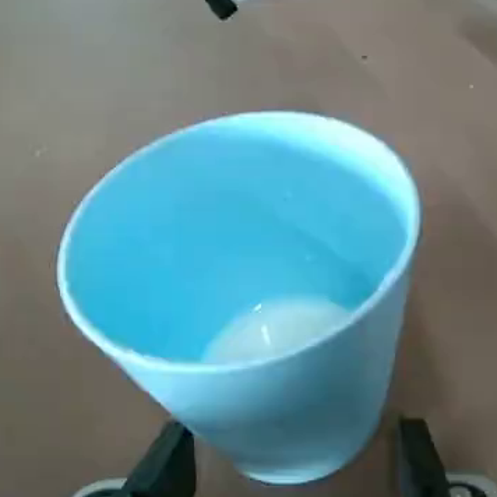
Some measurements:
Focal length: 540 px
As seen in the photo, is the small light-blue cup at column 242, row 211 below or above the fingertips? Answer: Above.
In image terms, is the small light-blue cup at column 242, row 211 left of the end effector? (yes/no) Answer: Yes.
